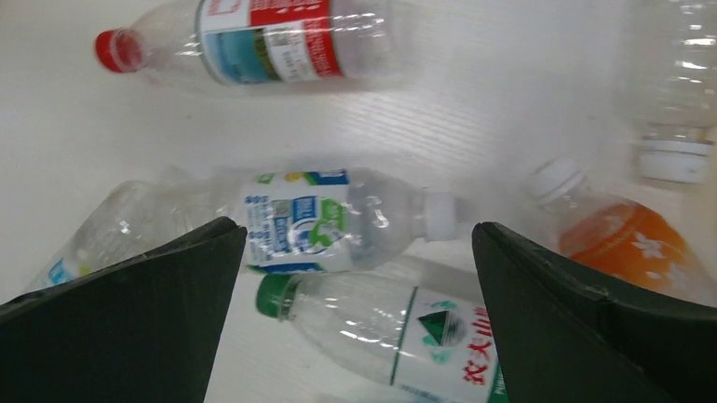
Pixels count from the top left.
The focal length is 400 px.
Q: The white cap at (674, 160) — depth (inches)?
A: approx. 8.3 inches
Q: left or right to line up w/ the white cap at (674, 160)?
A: right
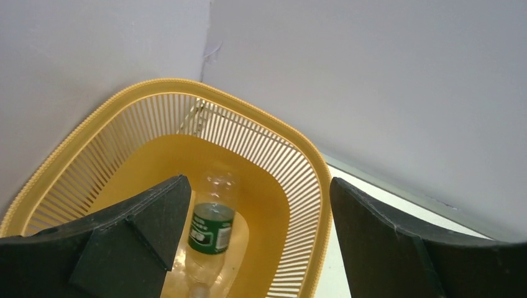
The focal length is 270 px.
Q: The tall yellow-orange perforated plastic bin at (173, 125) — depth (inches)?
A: approx. 13.7 inches
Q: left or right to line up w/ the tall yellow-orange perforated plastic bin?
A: left
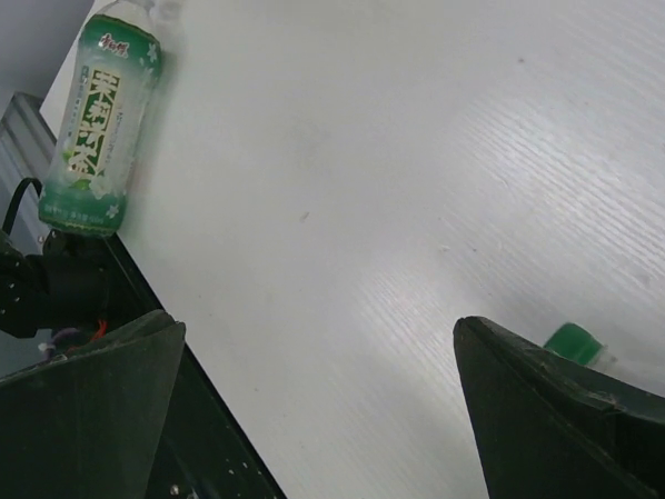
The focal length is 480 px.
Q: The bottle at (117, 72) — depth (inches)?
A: approx. 15.1 inches
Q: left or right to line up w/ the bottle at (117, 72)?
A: left
